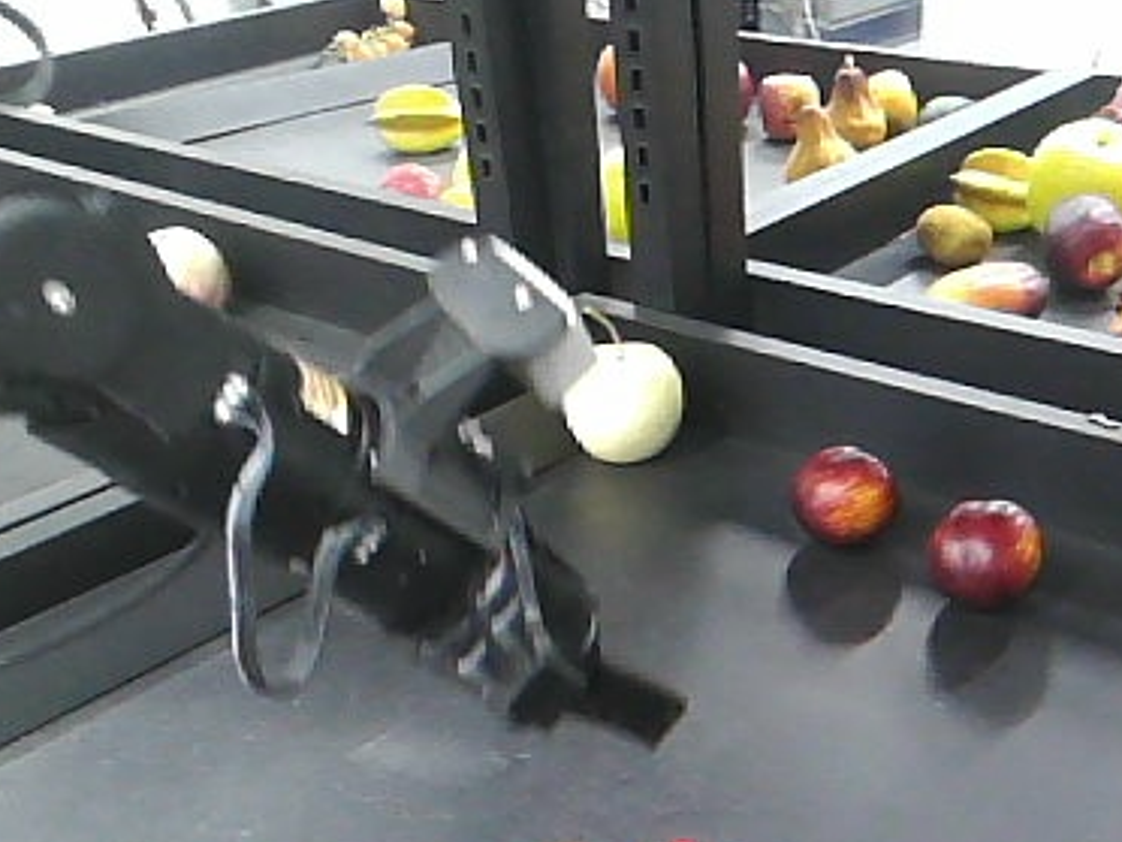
Give your best guess for how wide the glossy red fruit seen at column 984, row 550 is.
A: 2.1 cm
B: 3.5 cm
C: 10.2 cm
D: 6.0 cm
D
